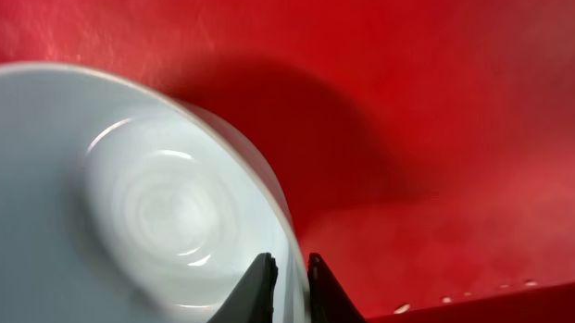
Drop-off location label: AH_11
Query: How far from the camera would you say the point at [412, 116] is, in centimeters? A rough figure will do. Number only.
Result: 10
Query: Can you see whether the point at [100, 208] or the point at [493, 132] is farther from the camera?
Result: point at [100, 208]
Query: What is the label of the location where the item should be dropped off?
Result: AH_11
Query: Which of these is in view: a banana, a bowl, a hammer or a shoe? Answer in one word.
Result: Bowl
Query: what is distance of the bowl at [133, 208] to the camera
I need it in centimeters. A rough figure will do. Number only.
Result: 13
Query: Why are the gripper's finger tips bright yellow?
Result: They aren't yellow; the gripper's finger tips are black.
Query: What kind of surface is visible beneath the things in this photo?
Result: A glossy red surface
